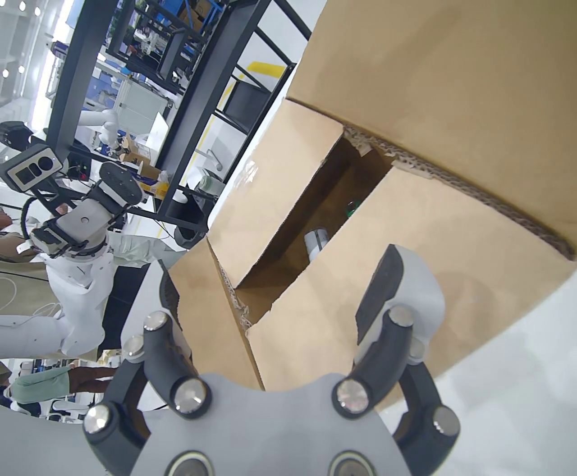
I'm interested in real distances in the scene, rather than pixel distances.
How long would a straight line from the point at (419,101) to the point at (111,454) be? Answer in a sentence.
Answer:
Measured in 3D, the distance from the point at (419,101) to the point at (111,454) is 221 millimeters.
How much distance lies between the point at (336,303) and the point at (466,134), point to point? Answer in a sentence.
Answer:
As the crow flies, the point at (336,303) to the point at (466,134) is 136 millimeters.
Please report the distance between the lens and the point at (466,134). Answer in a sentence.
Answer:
Along the camera's viewing axis, the point at (466,134) is 118 millimeters out.
